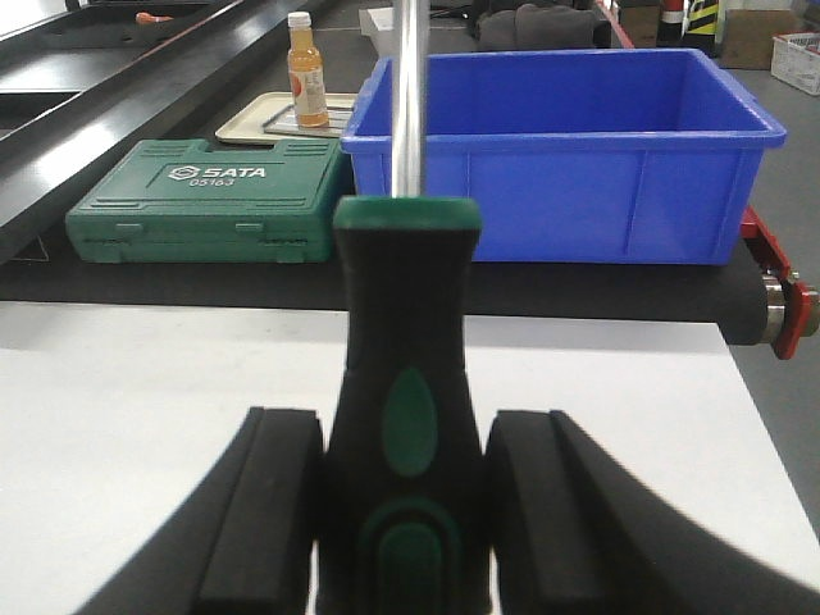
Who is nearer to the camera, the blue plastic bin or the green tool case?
The blue plastic bin.

